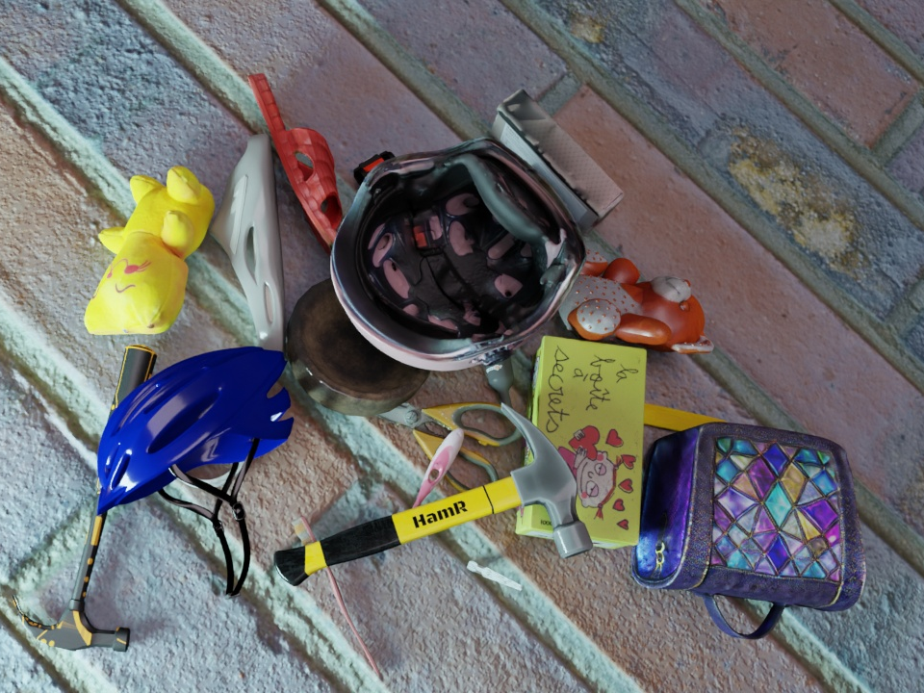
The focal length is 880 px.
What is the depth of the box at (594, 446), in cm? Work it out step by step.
Endpoints: (618, 345), (596, 546)
True size ~ 22.6 cm
Size in pixels = sqrt((618 - 596)**2 + (546 - 345)**2) = 202 px
Depth = focal length * true size / size in pixels = 880 * 22.6 / 202 = 98.5 cm
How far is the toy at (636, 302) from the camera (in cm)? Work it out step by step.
Endpoints: (559, 314), (713, 347)
True size ~ 18.4 cm
Size in pixels = sqrt((713 - 559)**2 + (347 - 314)**2) = 157 px
Depth = focal length * true size / size in pixels = 880 * 18.4 / 157 = 103.1 cm
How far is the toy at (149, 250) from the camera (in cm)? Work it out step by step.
Endpoints: (176, 165), (118, 334)
True size ~ 19.7 cm
Size in pixels = sqrt((176 - 118)**2 + (334 - 165)**2) = 179 px
Depth = focal length * true size / size in pixels = 880 * 19.7 / 179 = 96.8 cm
